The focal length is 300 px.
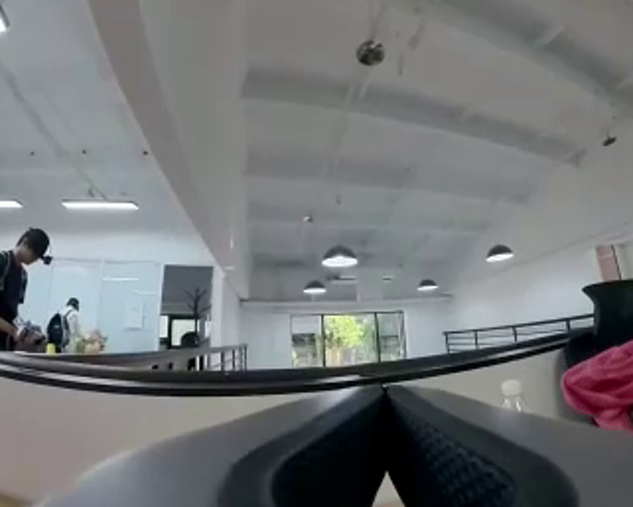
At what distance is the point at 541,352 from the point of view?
584mm

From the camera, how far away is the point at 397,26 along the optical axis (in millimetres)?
2191

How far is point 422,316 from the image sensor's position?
5724 millimetres

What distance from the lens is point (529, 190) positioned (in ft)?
14.968

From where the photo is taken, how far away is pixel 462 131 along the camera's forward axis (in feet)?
10.935

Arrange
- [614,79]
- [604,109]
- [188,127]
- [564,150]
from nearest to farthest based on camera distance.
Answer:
[188,127], [614,79], [604,109], [564,150]

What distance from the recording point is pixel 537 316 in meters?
4.263

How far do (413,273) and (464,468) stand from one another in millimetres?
6416

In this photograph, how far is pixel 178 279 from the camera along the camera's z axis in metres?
4.680

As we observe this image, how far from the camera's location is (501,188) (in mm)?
4540

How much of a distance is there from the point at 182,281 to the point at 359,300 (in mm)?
3320

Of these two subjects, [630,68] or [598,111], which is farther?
[598,111]

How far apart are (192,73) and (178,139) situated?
41.4cm

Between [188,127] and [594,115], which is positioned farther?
[594,115]

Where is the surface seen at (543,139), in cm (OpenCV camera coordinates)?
(333.9, -175.1, 344.5)

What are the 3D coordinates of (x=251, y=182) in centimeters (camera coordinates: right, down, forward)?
(-100.5, -106.7, 451.1)

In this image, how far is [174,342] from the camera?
4.254 metres

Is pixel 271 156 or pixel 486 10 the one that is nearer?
pixel 486 10

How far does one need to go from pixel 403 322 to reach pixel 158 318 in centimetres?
435.2

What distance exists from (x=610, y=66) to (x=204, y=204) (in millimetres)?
4524

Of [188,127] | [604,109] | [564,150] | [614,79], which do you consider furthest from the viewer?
[564,150]

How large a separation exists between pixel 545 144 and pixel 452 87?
2035mm

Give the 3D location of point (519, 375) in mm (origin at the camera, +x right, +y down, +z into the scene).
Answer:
(457, 295, 559)
